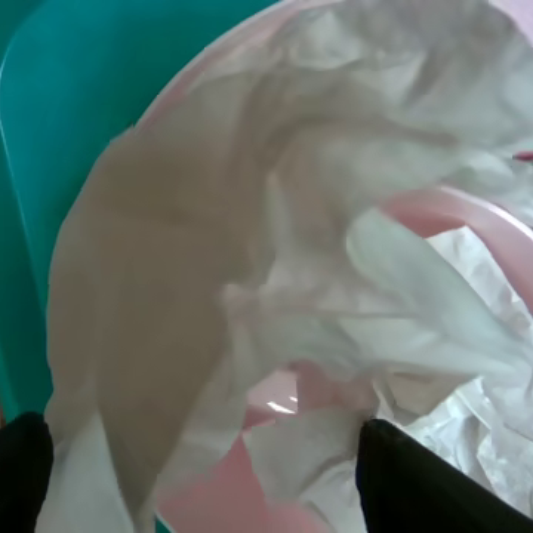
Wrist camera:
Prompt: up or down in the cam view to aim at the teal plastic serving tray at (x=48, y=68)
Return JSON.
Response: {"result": "up"}

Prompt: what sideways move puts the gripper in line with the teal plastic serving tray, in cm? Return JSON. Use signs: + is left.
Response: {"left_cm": 5.0}

